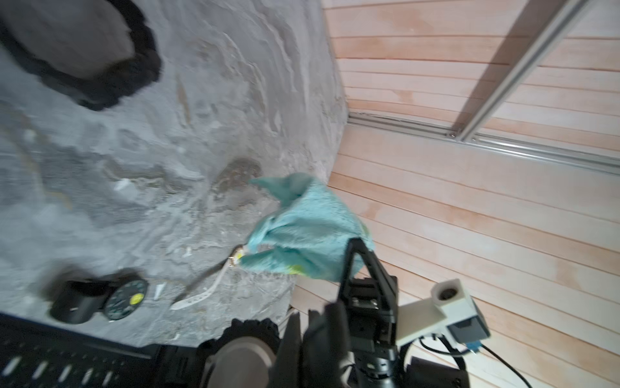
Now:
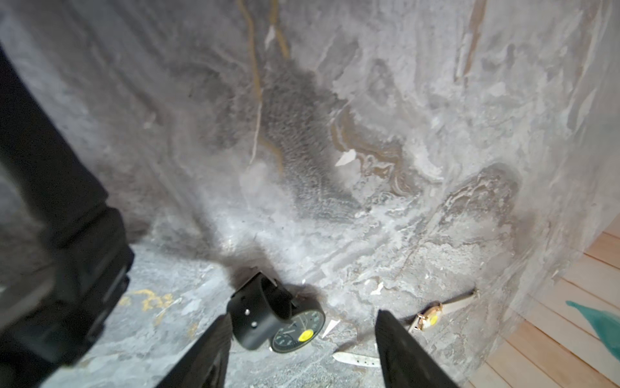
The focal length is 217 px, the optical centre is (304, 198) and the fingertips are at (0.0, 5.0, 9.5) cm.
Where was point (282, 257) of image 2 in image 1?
[93, 257]
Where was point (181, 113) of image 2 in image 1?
out of view
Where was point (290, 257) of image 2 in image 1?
[101, 255]
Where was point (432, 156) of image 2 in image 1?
[188, 167]
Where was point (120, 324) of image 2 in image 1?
out of view
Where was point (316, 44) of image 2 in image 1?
[69, 131]
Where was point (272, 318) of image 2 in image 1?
[89, 299]
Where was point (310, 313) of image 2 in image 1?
[131, 284]
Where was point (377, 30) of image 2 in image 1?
[113, 116]
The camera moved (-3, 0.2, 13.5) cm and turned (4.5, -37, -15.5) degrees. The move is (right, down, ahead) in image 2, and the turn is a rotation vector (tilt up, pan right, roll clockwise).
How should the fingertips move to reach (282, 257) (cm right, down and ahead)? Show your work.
Match in image 1: (93, 257)
Lens distortion: small
Without the rotation = (93, 257) rotated by (-4.5, 37, 15.5) degrees = (267, 229)
Disparity in y = 229 - 257 = -28 px
Pixels from centre = 229 - 198 = 31 px
Depth = (focal length * move down - pixels from centre * move ahead) / disparity = (217 * 0.2 - 31 * 13.5) / (-28) = (43.4 - 418.5) / (-28) = -375.1 / (-28) = 13.4 cm
Right of the camera: about -1.4 cm
Down from the camera: about 3.4 cm
Offset = (right, down, depth) - fingertips = (-1.4, 3.4, 13.4) - (0.0, 5.0, 9.5) = (-1.4, -1.6, 3.9) cm
Would closing now pinch that exact spot? no
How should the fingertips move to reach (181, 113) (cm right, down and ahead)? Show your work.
Match in image 1: out of view, so can't triangulate
Depth: about 8.0 cm
Right of the camera: about -4.5 cm
Down from the camera: about -2.9 cm
Offset = (right, down, depth) - fingertips = (-4.5, -2.9, 8.0) - (0.0, 5.0, 9.5) = (-4.5, -7.9, -1.5) cm
Would closing now pinch that exact spot? no
